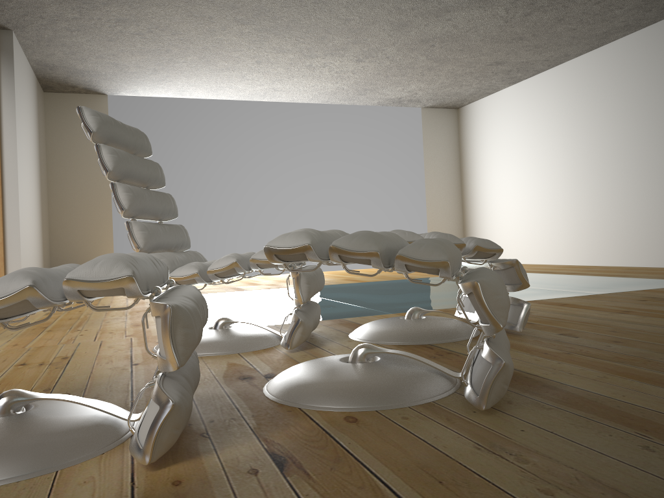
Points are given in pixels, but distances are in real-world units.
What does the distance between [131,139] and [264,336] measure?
40.5 inches

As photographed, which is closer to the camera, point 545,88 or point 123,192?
point 123,192

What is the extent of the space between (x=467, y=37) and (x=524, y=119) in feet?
7.07

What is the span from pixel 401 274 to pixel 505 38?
2796 millimetres

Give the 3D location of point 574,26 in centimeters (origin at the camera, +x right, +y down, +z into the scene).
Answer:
(242, -205, 573)

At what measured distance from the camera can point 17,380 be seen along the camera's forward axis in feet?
6.10

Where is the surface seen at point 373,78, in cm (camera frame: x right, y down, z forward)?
(53, -193, 722)

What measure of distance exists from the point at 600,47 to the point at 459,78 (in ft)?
5.53

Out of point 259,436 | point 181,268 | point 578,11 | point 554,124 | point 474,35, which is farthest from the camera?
point 554,124

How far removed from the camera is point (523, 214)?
776 cm

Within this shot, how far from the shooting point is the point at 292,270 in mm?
1486

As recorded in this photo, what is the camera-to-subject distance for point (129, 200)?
7.19 feet

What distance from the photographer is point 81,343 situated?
258 cm

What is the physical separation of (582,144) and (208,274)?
19.1ft

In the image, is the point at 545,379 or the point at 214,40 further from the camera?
the point at 214,40

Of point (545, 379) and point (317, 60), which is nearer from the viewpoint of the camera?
point (545, 379)

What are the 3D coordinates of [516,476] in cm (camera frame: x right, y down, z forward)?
(30, 40, 94)

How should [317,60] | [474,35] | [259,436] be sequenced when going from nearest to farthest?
1. [259,436]
2. [474,35]
3. [317,60]

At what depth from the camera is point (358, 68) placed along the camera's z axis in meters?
6.78

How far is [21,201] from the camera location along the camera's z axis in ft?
17.3

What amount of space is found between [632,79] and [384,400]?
591cm

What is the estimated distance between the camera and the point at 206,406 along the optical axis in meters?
1.45

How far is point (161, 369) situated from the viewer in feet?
3.52
